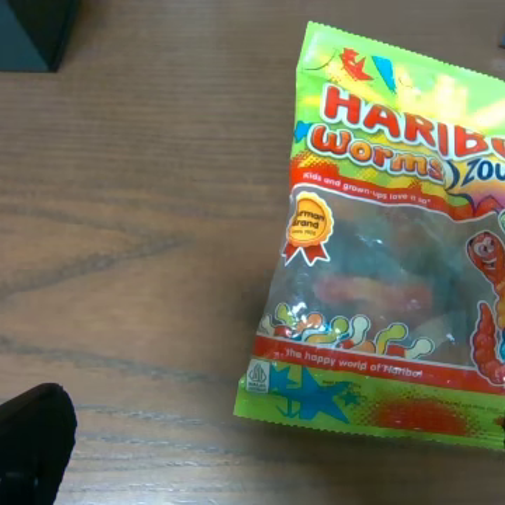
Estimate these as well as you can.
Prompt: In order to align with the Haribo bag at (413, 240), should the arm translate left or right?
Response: Right

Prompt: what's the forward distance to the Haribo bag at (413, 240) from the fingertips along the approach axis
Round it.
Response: 11 centimetres

